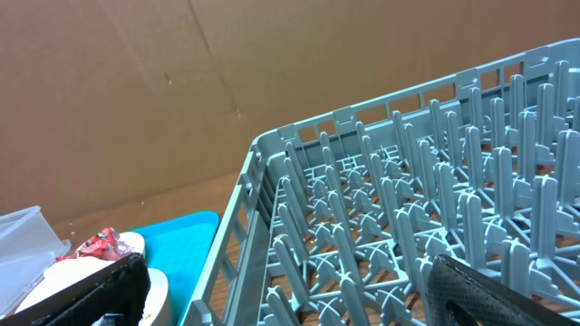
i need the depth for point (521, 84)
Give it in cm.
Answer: 39.1
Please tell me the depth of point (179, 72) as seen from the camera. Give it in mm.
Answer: 566
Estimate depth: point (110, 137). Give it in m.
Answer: 0.637
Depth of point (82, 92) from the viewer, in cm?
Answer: 59.4
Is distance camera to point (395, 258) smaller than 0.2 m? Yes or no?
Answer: no
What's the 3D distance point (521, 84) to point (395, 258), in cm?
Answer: 30.6
